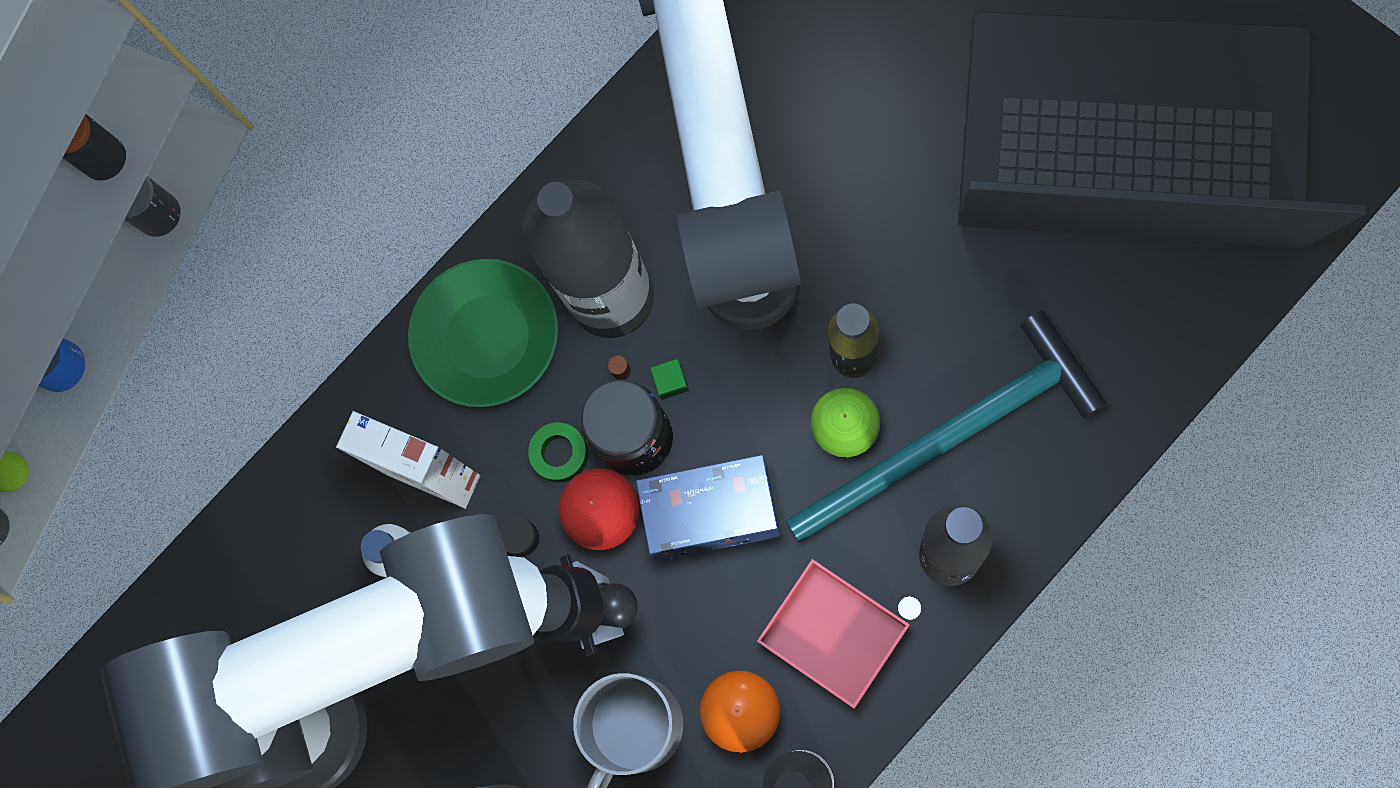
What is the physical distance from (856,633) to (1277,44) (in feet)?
2.377

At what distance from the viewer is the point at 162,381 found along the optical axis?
2.530m

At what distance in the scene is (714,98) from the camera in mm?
1324

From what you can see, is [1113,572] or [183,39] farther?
[183,39]

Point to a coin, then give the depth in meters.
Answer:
(909, 608), 1.574 meters

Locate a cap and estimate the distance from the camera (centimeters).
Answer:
[519,536], 159.8 centimeters

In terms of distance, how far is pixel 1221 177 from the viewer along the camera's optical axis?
5.310ft

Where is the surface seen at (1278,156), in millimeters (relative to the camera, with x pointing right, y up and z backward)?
(572, 235, -1618)

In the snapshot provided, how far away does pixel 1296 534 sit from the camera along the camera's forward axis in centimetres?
231.6

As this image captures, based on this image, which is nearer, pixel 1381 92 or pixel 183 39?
pixel 1381 92

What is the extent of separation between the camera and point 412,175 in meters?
2.559

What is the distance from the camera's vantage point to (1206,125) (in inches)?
64.24

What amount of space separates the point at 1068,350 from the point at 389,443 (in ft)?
2.144

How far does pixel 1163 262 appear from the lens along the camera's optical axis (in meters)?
1.620

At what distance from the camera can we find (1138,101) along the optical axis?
164.4 cm

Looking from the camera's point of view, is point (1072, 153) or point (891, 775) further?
point (891, 775)

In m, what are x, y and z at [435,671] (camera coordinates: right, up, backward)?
(-0.208, -0.218, -1.288)

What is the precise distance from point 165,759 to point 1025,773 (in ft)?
4.581

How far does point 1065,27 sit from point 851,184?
270 millimetres
